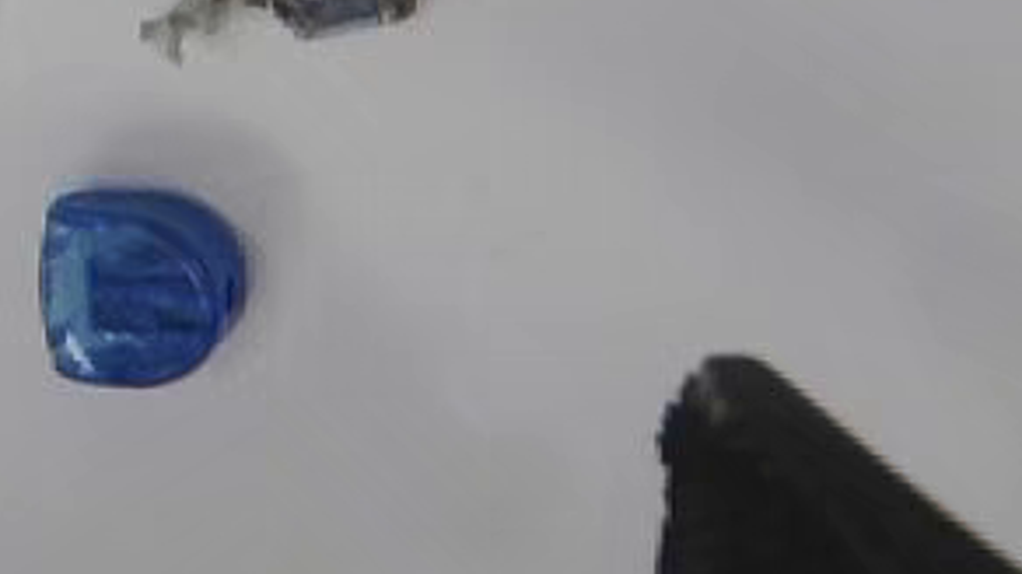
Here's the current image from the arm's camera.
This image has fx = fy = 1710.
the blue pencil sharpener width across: 40 millimeters
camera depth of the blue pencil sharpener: 338 millimeters
